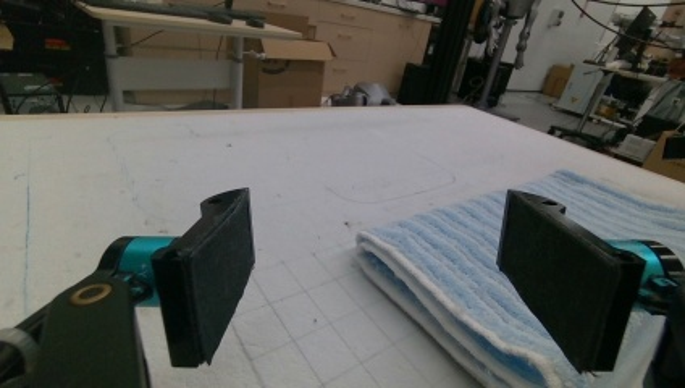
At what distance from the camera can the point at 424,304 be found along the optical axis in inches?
6.78

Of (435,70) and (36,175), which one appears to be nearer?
(36,175)

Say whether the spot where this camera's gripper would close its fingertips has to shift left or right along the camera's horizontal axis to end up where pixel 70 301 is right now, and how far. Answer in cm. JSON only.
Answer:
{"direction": "left", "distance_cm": 5.5}

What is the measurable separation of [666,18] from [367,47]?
262.2 centimetres

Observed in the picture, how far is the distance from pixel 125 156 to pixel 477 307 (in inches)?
10.98

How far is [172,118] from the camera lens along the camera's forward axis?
0.370 m

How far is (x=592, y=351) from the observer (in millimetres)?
66

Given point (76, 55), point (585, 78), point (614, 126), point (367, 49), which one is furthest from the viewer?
point (585, 78)

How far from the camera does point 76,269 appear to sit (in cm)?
17.0

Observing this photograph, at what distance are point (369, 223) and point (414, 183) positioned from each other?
9.3 centimetres

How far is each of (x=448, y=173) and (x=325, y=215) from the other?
16.6cm

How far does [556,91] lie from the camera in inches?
173.57

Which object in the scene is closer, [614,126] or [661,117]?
[661,117]

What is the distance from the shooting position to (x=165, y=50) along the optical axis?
79.58 inches

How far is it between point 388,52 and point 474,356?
3.233 m

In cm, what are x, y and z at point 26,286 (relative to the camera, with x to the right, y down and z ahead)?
(-14.2, 4.2, 15.6)

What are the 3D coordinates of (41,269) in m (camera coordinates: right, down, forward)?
(-0.145, 0.036, 0.167)

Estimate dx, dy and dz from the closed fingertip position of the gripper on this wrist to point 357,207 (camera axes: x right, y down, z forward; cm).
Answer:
(0.2, 0.3, 15.4)

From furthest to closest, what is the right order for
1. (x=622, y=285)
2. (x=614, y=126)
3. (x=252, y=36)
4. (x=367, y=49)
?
(x=614, y=126) → (x=367, y=49) → (x=252, y=36) → (x=622, y=285)

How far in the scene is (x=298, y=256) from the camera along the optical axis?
0.206 meters

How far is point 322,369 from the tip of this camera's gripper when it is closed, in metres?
0.074

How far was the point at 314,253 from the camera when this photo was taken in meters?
0.212

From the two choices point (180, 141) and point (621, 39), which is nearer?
point (180, 141)

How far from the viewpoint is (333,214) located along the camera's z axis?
0.833 ft

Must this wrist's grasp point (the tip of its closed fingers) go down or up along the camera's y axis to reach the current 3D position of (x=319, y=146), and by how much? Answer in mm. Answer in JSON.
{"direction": "up", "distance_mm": 57}

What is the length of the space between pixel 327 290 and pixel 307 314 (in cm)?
2.0

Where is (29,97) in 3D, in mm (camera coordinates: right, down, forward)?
(-1112, -342, 1237)
